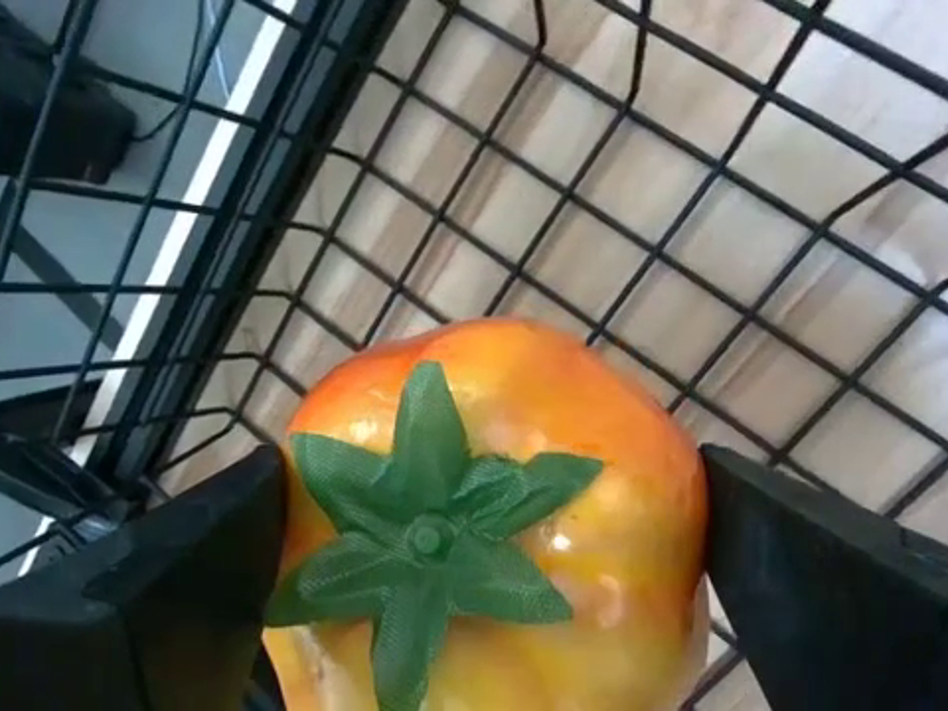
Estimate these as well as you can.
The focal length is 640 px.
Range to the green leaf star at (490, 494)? 3.4 inches
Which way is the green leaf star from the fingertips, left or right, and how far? 0.1 inches left
